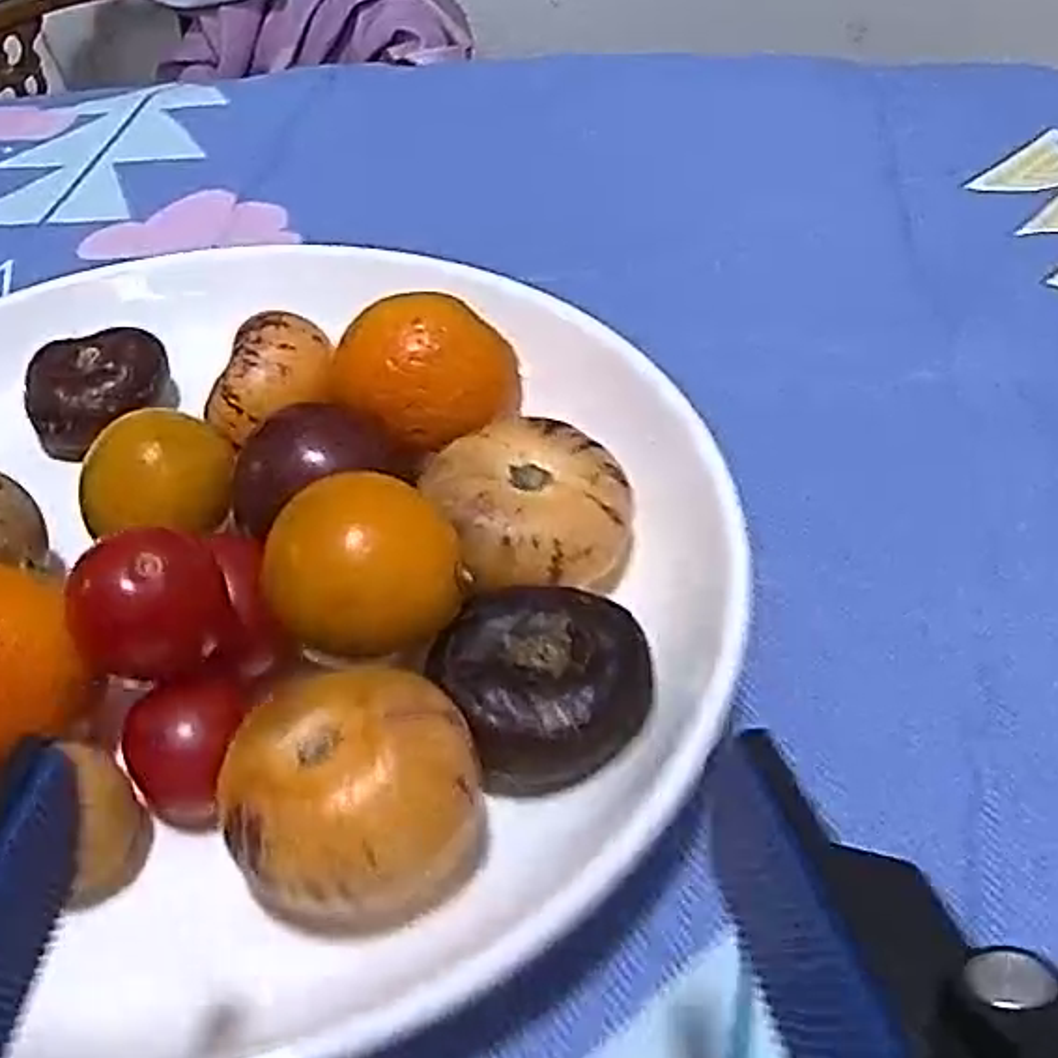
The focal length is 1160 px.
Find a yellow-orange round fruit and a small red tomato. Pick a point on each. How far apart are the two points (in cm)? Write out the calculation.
Yellow-orange round fruit: at (356, 578), depth ~ 21.0 cm
Small red tomato: at (148, 595), depth ~ 20.7 cm
Difference in the image plane ~ 3.8 cm
Depth difference = 21.0 - 20.7 = 0.3 cm
Straight-line distance = sqrt(difference in the image plane**2 + depth difference**2) = sqrt(3.8**2 + 0.3**2) = 3.8 cm
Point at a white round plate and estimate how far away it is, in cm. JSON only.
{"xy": [169, 991], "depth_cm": 18.6}
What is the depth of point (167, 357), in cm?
31.8
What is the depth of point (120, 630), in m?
0.206
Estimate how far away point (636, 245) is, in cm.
38.8
